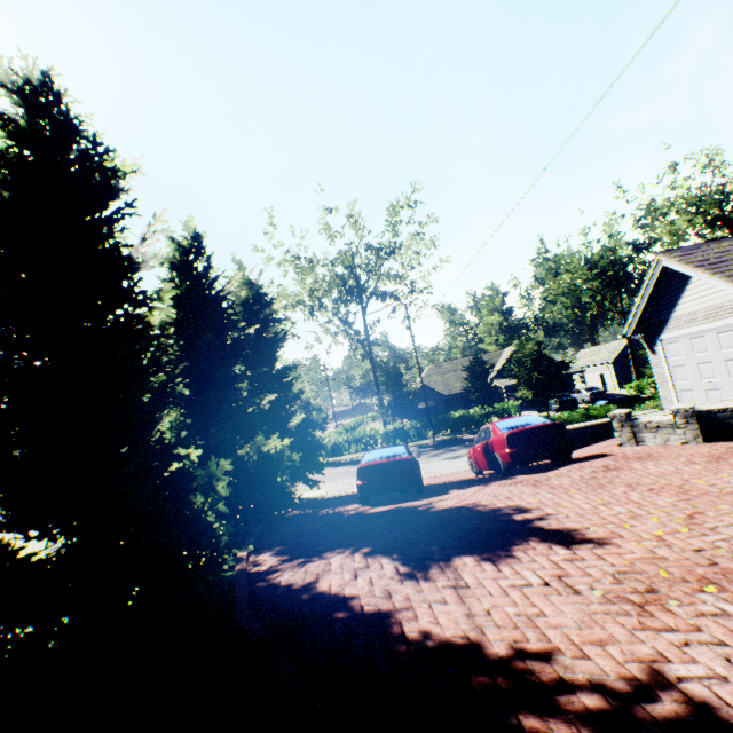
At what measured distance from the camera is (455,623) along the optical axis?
3.81m

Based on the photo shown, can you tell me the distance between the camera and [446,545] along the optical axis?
18.9ft

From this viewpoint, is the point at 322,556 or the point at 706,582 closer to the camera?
the point at 706,582

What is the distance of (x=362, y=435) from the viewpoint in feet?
112

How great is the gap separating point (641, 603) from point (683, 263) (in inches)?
492

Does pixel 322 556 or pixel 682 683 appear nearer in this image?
pixel 682 683

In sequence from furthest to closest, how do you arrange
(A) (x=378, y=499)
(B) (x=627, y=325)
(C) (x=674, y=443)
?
(B) (x=627, y=325)
(A) (x=378, y=499)
(C) (x=674, y=443)

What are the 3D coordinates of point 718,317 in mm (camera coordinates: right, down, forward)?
(11171, -1544, 11625)

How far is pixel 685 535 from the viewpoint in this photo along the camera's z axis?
4.59m

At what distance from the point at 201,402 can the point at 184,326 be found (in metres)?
2.69

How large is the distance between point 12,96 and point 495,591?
38.8 feet

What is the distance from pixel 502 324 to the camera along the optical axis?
76.9 metres

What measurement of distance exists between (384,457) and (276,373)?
878cm

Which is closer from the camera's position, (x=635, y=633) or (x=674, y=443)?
(x=635, y=633)

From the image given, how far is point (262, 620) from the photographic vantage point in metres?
4.66

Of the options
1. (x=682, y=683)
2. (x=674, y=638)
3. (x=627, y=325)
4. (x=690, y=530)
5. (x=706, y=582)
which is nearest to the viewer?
(x=682, y=683)

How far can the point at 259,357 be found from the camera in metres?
17.4

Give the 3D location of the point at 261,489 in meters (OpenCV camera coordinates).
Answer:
(-3.43, 4.03, 11.98)

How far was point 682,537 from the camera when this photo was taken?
455 centimetres

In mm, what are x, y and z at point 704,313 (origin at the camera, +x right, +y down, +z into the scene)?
(11146, -1754, 12070)

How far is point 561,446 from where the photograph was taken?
9.52 meters

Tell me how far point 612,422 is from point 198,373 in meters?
11.9

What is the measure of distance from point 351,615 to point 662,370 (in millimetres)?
15748
